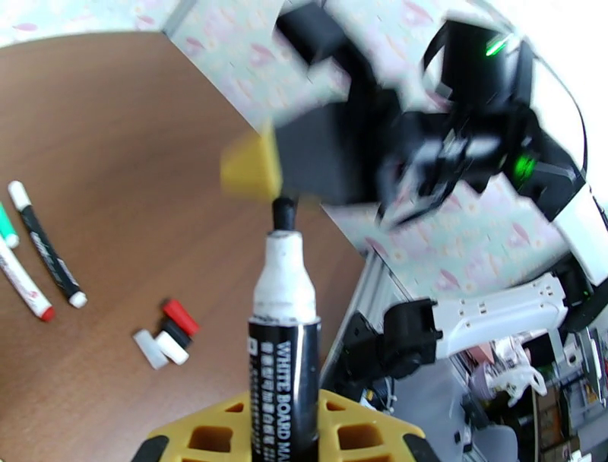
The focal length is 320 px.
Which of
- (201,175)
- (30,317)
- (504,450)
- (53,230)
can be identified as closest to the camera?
(30,317)

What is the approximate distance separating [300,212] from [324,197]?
0.406 meters

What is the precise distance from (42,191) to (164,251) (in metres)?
0.160

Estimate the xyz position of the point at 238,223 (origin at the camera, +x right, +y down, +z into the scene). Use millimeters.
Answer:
(-70, -26, 442)

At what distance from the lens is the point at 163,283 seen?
1.037 feet

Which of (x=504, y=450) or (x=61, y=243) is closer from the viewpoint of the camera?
(x=61, y=243)

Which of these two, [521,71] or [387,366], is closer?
[521,71]

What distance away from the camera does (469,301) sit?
355 millimetres

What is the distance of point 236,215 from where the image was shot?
0.448 metres

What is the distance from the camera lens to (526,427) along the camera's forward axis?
193.1 centimetres

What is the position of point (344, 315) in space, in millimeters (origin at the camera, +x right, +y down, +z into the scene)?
(90, 118, 500)

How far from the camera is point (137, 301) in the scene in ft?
0.933

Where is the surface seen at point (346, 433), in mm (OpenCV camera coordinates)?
(15, 49, 69)

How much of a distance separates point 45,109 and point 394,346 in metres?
0.532

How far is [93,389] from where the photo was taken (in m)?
0.209

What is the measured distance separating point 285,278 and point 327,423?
0.129ft

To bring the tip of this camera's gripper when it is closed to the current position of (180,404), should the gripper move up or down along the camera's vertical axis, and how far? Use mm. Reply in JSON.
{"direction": "down", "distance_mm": 103}

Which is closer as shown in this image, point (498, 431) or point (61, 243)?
point (61, 243)

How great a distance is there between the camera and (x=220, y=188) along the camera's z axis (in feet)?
1.490

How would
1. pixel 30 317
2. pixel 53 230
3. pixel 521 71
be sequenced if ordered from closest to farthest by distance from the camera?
pixel 521 71, pixel 30 317, pixel 53 230

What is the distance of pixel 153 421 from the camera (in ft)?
0.753

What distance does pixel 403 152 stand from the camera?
14.9 cm

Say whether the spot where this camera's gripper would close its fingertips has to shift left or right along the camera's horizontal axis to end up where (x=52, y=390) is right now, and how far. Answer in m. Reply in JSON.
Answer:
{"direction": "left", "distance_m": 0.195}

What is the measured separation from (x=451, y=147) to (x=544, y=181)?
3.26 inches

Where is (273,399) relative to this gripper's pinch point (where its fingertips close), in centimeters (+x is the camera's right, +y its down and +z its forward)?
(-0.5, -1.8, -3.4)

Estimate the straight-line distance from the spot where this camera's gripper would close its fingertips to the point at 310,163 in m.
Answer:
0.110

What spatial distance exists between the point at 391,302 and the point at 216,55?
0.678 m
